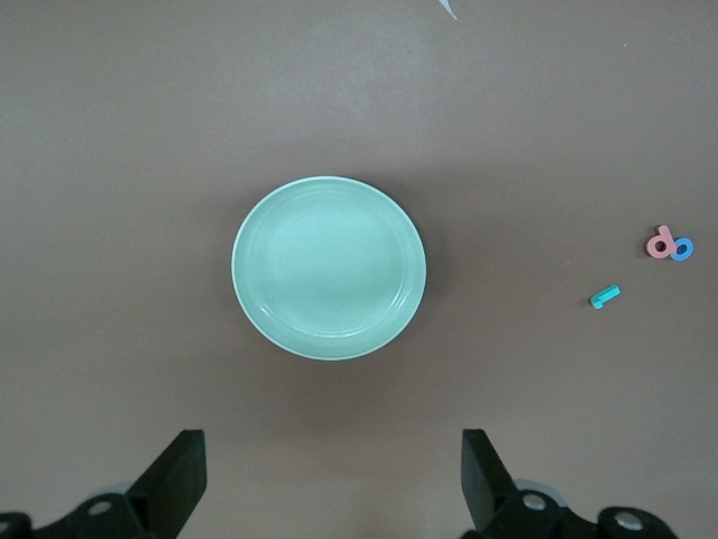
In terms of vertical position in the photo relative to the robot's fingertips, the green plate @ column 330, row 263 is further up.
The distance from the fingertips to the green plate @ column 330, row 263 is 305 millimetres.
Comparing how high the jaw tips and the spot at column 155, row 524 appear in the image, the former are higher.
